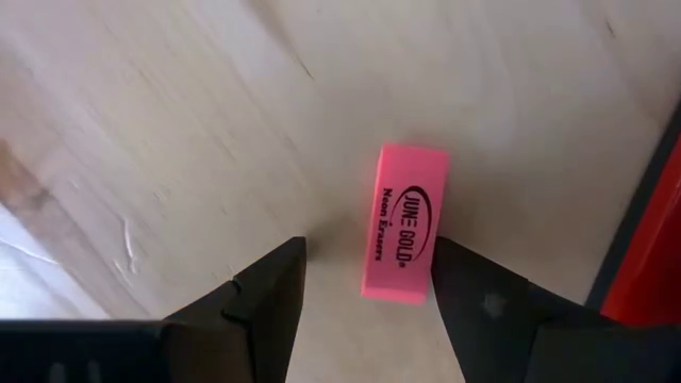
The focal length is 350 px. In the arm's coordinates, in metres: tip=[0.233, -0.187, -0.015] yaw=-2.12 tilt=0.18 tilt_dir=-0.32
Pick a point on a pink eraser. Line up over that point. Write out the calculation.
Pink eraser: at (404, 225)
Spot straight below the gripper: (374, 254)
Gap right in the picture ≈ 0.008 m
Gap up in the picture ≈ 0.011 m
Picture right, in the arm's axes = (cos(yaw), sin(yaw)) = (cos(-2.12), sin(-2.12)) = (-0.522, -0.853)
Picture up, in the arm's axes = (-sin(yaw), cos(yaw)) = (0.853, -0.522)
Move = gap right × picture right + gap up × picture up = 0.008 × (-0.522, -0.853) + 0.011 × (0.853, -0.522) = (0.005, -0.013) m
New position = tip + move = (0.233, -0.187) + (0.005, -0.013) = (0.238, -0.200) m
Distance to move = √(0.005² + (-0.013)²) = 0.014 m
Lined up before the move (within 0.02 m)? 0.014 < 0.02, so yes
